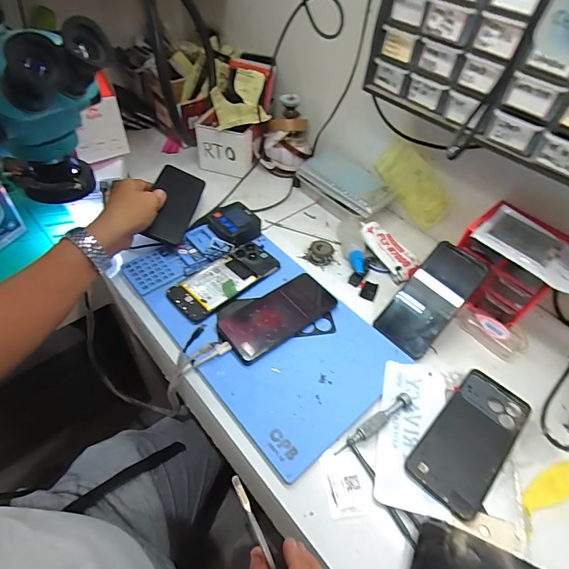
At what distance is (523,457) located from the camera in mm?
414

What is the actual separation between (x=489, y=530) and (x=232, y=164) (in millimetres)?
677

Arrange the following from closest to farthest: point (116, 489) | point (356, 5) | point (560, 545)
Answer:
1. point (560, 545)
2. point (356, 5)
3. point (116, 489)

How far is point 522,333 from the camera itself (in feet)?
1.691

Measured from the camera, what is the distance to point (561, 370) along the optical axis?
49.3 cm

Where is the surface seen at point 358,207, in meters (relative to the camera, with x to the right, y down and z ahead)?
(0.127, -0.132, 0.629)

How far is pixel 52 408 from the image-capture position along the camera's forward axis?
1.268m

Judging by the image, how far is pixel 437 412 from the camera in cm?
43.0

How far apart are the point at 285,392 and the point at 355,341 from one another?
12.1cm

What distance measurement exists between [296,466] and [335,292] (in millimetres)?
258

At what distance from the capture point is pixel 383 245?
60.7 cm

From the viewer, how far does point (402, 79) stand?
451mm

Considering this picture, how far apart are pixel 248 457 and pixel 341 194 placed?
1.474 feet

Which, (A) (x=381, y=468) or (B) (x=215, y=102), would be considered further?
(B) (x=215, y=102)

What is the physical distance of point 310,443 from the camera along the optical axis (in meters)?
0.402

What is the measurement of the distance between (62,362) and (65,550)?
1203 mm

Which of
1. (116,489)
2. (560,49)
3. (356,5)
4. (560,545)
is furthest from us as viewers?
(116,489)

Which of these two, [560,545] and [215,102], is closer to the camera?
[560,545]

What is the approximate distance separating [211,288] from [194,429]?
0.853ft

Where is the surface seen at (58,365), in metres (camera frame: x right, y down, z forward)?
(-0.828, 0.297, 1.344)

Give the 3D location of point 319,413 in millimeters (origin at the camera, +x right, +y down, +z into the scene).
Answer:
(41, 150, 426)

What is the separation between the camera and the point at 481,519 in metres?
0.356

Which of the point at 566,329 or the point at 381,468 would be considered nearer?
the point at 381,468
